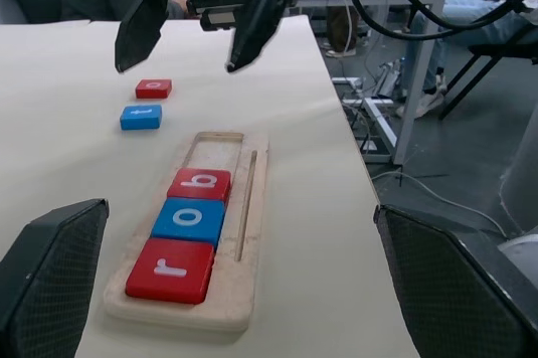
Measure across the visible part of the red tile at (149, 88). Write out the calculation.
Real span ≈ 3.2 cm
Opposite edges: (135, 88), (171, 88)
Apparent span = 171 − 135 = 36 px
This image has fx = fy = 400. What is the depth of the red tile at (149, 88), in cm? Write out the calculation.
Depth = focal length × real span ÷ apparent span = 400 × 3.2 ÷ 36 = 35.6 cm
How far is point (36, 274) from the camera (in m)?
0.064
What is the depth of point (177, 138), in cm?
28.3
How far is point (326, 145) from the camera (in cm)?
26.9
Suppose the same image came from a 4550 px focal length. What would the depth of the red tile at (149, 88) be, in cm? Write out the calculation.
Depth = focal length × real span ÷ apparent span = 4550 × 3.2 ÷ 36 = 404.4 cm
